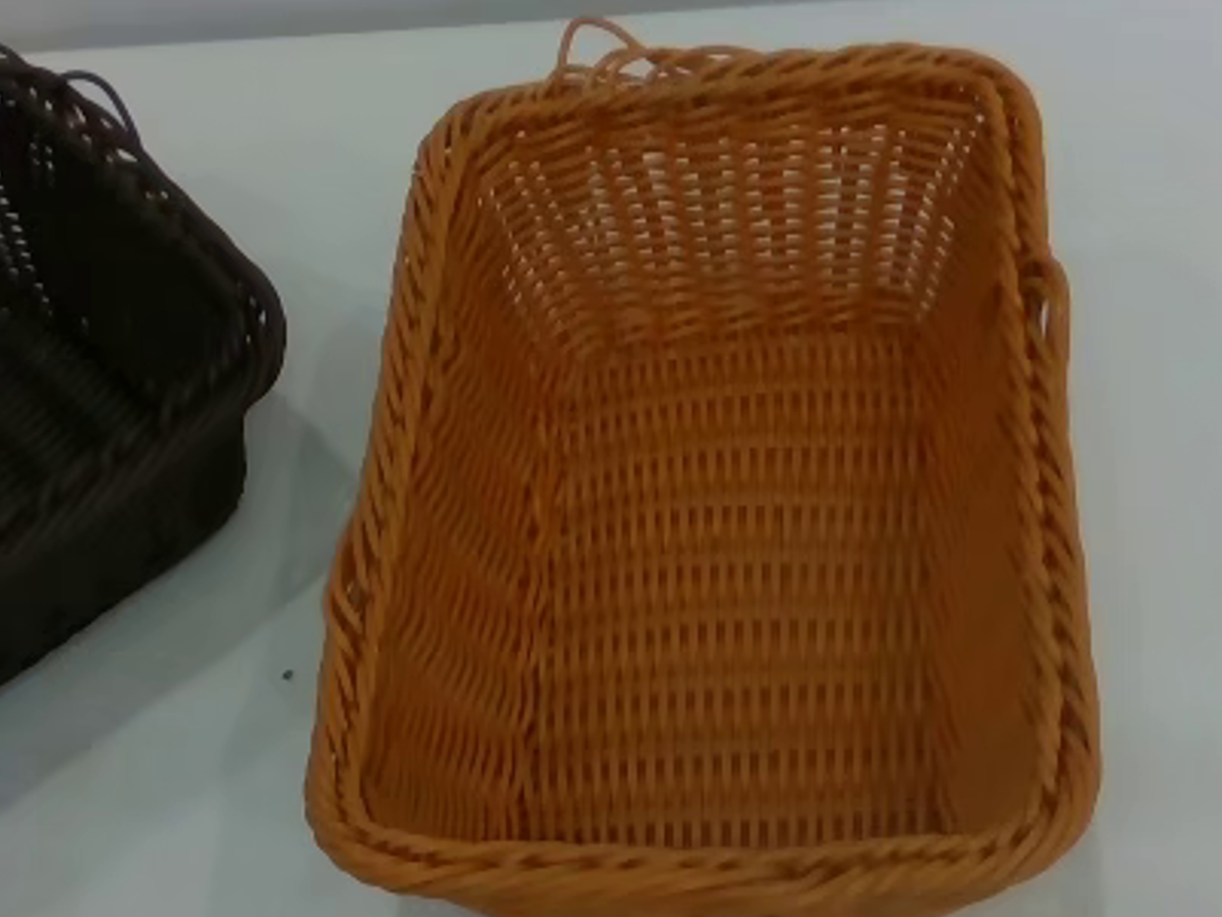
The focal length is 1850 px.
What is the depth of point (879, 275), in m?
0.614
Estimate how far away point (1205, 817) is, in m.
0.517
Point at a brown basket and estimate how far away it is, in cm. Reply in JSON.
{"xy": [711, 592], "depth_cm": 57.4}
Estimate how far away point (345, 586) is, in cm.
48.9
